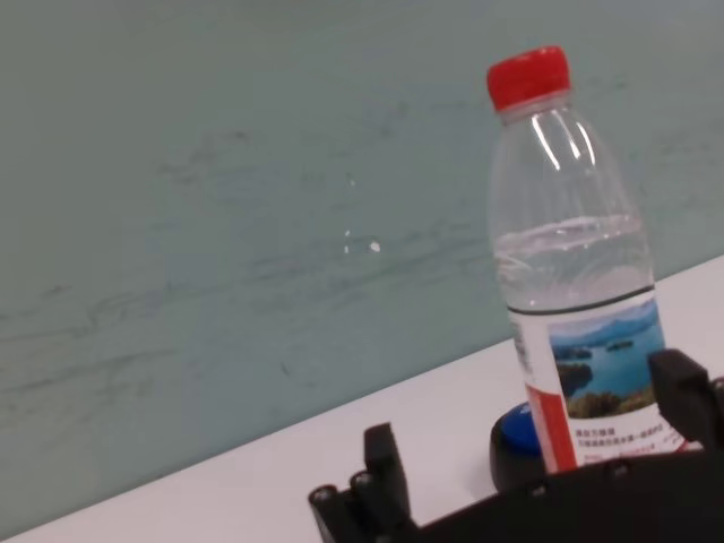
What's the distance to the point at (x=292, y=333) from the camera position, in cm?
about 56.9 centimetres
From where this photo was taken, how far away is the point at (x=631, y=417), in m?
about 0.270 metres
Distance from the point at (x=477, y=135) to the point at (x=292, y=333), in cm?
about 24.5 centimetres
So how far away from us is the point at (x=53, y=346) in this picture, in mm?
about 499 millimetres
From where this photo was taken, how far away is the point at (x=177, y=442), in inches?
about 21.3 inches
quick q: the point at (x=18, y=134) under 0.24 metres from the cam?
no
